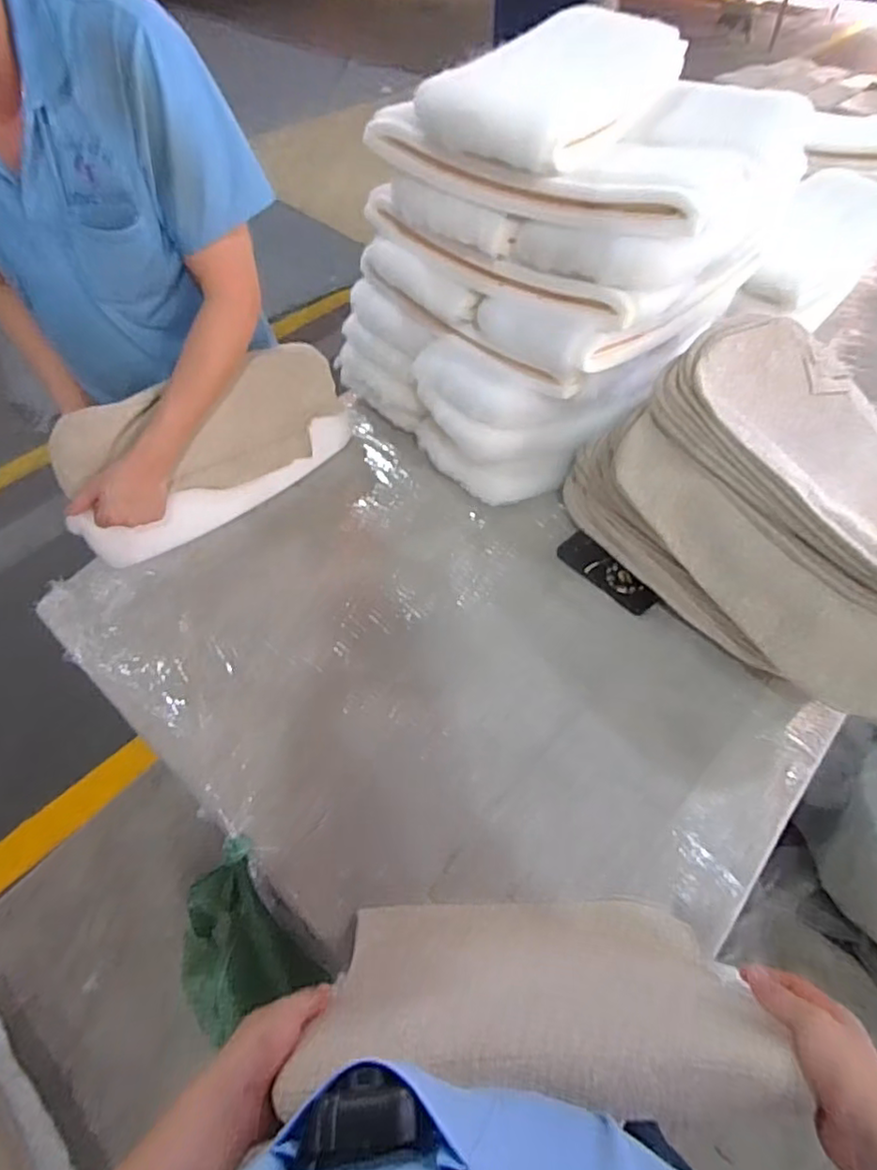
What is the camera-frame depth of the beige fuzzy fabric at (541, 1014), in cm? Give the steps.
Opposite edges: (272, 1088), (807, 1085)
Physical size parallel to the image plane ≈ 48.3 cm
Size in the image = √((807 − 272)² + (1088 − 1085)²) = 535 px
Focal length ≈ 630 px
Depth = focal length × physical size ÷ size in the image = 630 × 48.3 ÷ 535 = 56.9 cm
